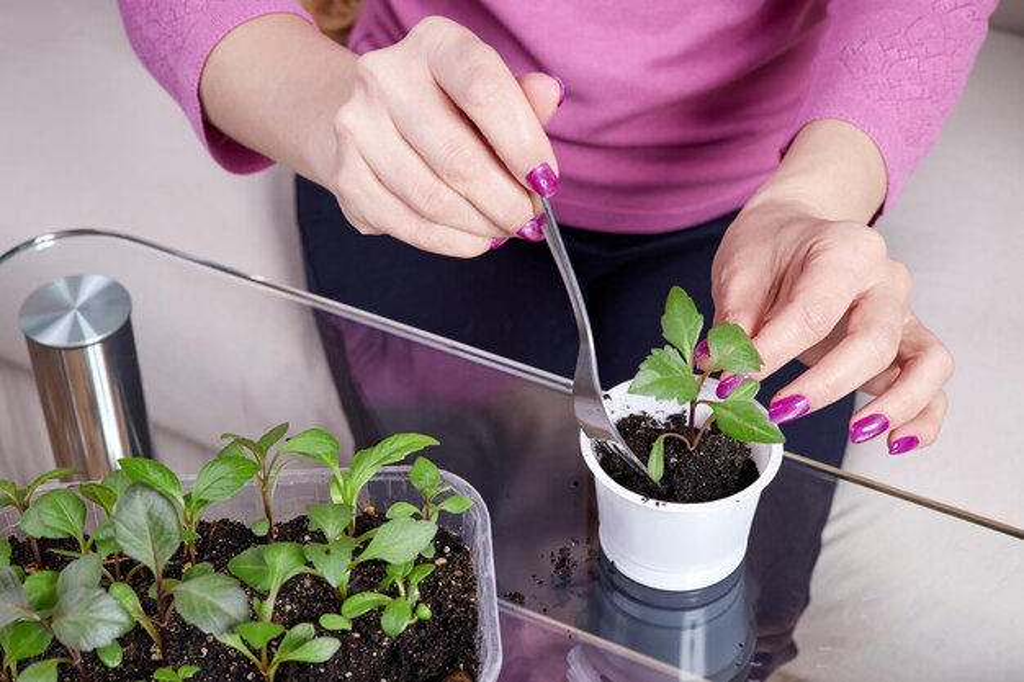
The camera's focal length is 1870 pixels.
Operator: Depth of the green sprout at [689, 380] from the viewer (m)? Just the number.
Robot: 0.667
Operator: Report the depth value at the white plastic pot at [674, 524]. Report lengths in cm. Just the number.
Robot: 67.7
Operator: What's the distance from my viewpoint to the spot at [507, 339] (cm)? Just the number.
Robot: 94.9
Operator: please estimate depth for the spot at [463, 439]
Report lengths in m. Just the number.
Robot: 0.780
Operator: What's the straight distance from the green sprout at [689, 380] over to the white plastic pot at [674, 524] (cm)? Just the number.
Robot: 5.3
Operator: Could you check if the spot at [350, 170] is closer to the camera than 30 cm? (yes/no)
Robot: no
